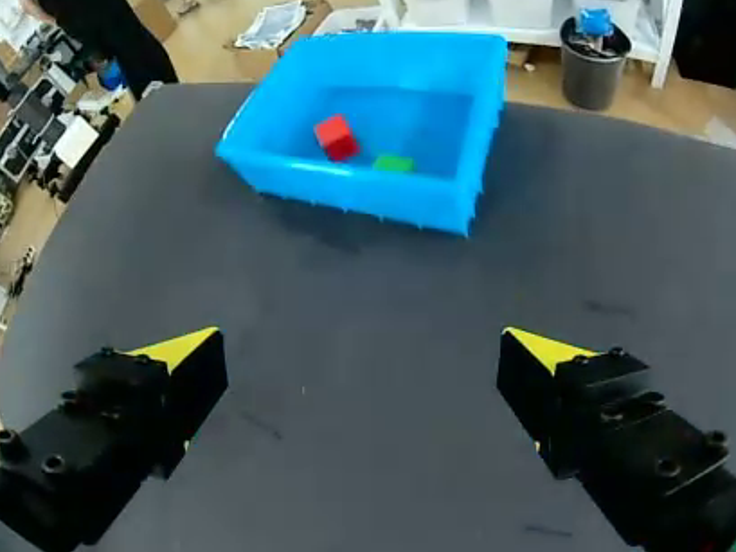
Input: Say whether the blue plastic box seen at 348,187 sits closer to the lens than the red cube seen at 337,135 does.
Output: Yep.
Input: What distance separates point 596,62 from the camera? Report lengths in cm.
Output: Point 596,62 sits about 88.5cm away.
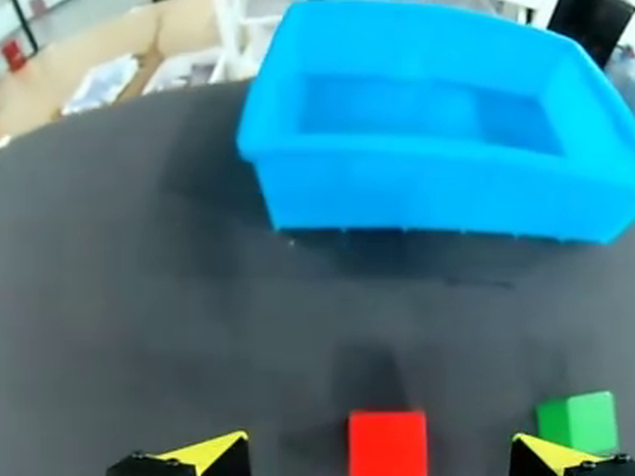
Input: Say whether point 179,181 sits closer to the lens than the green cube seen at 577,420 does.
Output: Nope.
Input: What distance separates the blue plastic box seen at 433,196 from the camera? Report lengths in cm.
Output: The blue plastic box seen at 433,196 sits about 17.0cm away.
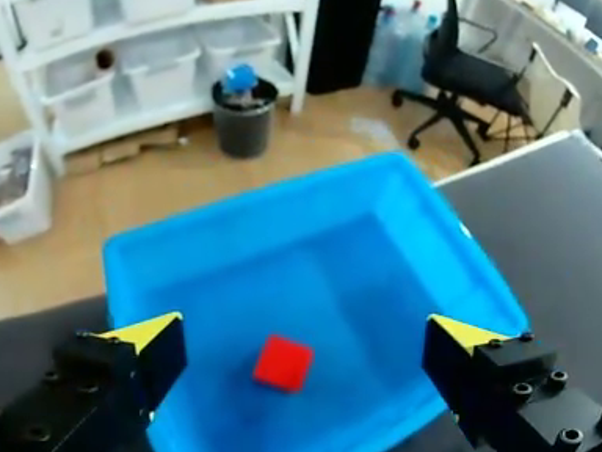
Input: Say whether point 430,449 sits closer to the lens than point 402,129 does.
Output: Yep.
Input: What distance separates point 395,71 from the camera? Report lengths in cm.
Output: Point 395,71 sits about 163.2cm away.
